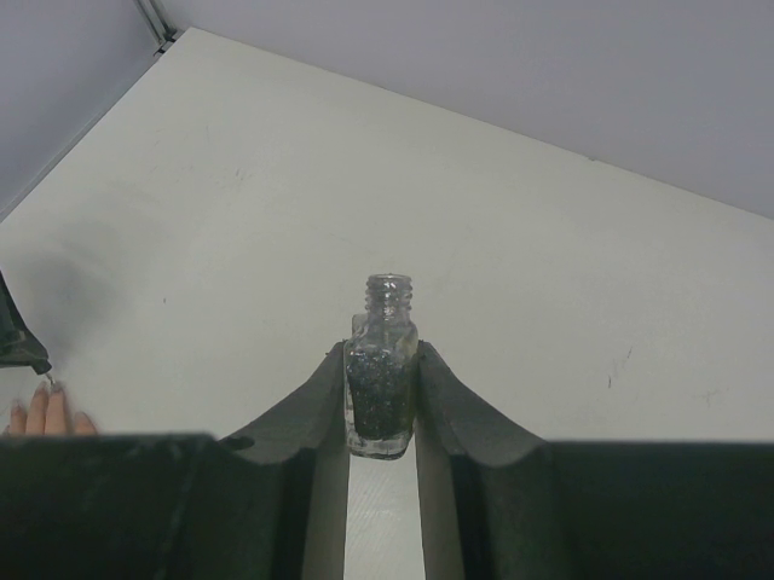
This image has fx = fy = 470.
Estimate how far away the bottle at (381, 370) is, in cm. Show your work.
True size ~ 4.7 cm
Opposite edges: (381, 274), (381, 458)
Size in the image = 458 - 274 = 184 px
Depth = focal length * true size / size in the image = 470 * 4.7 / 184 = 12.0 cm
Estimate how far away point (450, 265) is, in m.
0.582
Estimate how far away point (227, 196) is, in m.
0.646
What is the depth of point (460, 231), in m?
0.602
